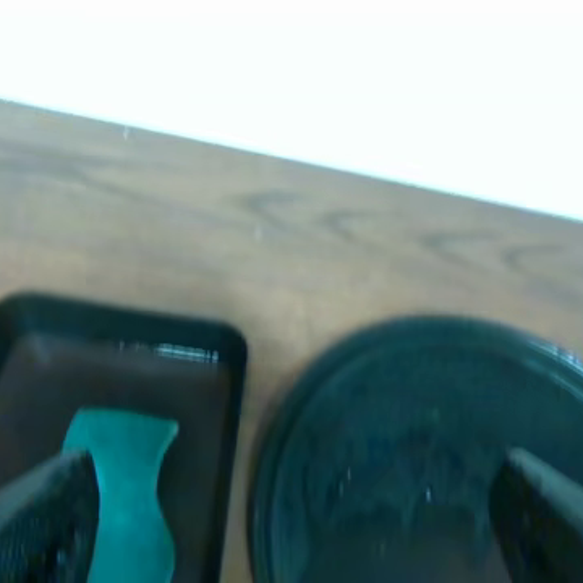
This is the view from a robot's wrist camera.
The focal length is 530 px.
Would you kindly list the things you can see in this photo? I can see a dark rectangular tray, a teal object with a curved outline, a dark round dish, a wooden-looking surface, and parts of two dark gripper fingers.
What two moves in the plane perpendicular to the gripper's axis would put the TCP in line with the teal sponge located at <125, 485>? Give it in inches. 4.2 inches left and 6.9 inches down
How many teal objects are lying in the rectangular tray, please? There is one teal object in the tray.
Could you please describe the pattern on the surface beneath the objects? It has a brown wood-grain pattern with some darker, curved marks.
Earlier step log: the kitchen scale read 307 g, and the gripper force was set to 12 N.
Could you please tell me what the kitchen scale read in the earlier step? The kitchen scale read 307 g.
